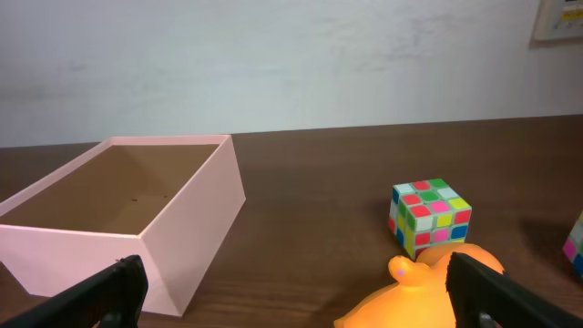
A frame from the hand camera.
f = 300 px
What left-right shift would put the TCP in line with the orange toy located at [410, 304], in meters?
Roughly 0.082 meters right.
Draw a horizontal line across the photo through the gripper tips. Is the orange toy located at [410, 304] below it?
Yes.
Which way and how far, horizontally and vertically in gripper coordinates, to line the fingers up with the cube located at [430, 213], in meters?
You'd move 0.133 meters right and 0.088 meters down.
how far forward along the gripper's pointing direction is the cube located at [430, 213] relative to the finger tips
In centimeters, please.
16.2 centimeters or so.
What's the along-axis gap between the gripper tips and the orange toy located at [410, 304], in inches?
2.7 inches in the pointing direction.
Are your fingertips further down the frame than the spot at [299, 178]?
Yes.
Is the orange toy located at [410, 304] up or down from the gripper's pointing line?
Shift down.
